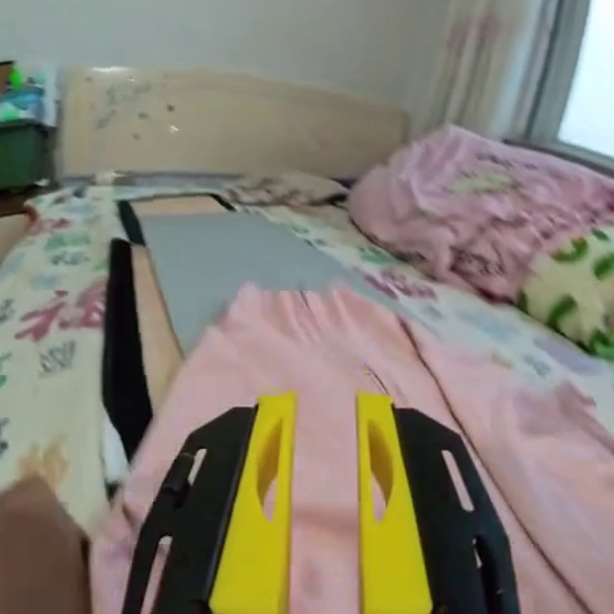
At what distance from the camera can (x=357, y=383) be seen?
0.65 metres

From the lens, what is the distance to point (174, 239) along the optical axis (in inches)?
55.04

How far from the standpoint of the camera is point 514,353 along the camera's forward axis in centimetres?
95.7

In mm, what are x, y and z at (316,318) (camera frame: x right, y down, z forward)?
(21, 26, 851)

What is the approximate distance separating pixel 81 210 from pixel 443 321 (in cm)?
181.0

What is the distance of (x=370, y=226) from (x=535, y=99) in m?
2.04

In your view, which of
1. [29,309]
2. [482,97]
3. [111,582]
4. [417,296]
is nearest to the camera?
[111,582]

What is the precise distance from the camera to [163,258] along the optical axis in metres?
1.18

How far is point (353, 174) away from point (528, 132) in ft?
4.97

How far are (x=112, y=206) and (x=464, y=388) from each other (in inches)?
76.51

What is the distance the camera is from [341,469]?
0.46m

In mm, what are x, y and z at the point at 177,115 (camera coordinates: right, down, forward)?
(-931, -1424, 2493)

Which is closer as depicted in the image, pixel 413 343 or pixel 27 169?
pixel 413 343

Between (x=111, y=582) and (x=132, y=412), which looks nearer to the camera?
(x=111, y=582)

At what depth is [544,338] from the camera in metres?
1.13

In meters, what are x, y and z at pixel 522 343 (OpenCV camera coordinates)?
(0.668, 0.091, 1.036)

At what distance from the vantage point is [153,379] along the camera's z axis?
0.61 meters

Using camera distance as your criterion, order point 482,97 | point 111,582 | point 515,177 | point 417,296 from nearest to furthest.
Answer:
point 111,582, point 417,296, point 515,177, point 482,97

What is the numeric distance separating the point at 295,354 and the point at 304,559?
0.42 m

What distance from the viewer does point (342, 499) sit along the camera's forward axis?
1.366 ft

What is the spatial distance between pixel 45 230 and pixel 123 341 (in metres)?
1.18

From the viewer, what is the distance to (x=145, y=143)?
2.47 metres

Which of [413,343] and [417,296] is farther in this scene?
[417,296]
